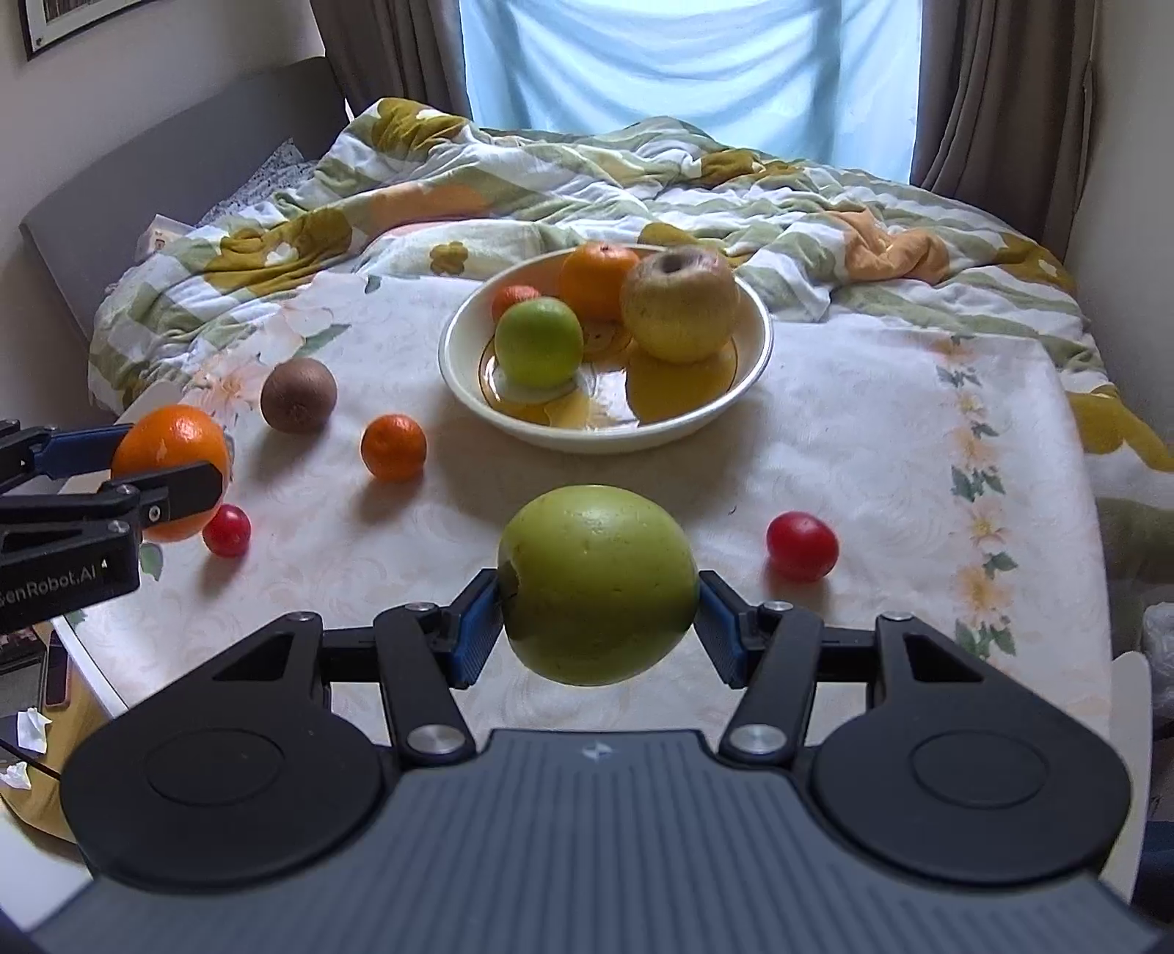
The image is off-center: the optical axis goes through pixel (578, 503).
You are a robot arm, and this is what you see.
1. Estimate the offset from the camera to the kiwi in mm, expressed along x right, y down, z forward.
(-182, -35, 303)
